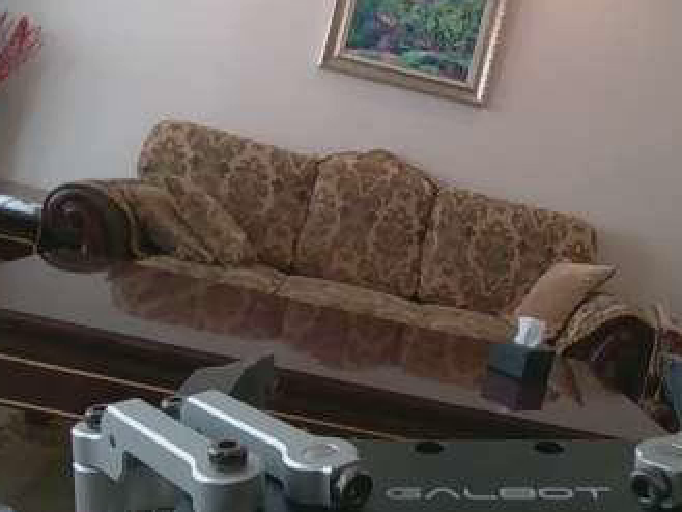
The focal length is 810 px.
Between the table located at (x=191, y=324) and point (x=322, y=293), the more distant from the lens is point (x=322, y=293).
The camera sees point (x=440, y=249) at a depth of 3.56 m.
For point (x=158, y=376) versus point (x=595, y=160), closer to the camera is point (x=158, y=376).
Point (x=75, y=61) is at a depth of 3.85 m.
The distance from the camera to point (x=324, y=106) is 3.84 m.
